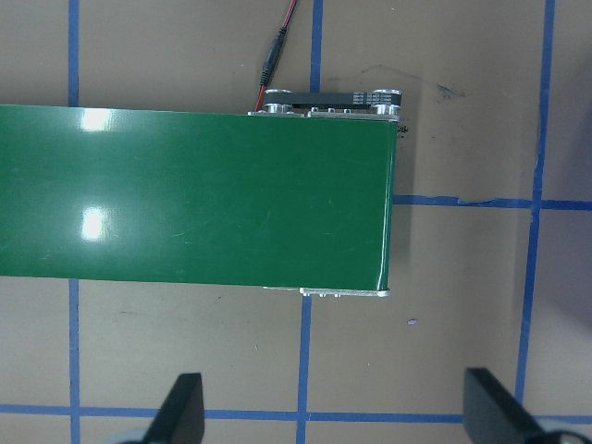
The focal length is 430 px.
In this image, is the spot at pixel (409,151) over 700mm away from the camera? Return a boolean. False
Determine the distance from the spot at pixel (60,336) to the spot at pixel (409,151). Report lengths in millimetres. Best guess: 414mm.
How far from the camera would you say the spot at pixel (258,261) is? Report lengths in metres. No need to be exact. Its depth is about 0.38m.
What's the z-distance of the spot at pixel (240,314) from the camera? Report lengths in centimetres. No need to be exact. Looks like 45cm.
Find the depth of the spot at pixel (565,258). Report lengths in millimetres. The depth is 454mm.
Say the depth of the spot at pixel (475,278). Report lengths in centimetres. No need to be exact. I'd say 45cm.
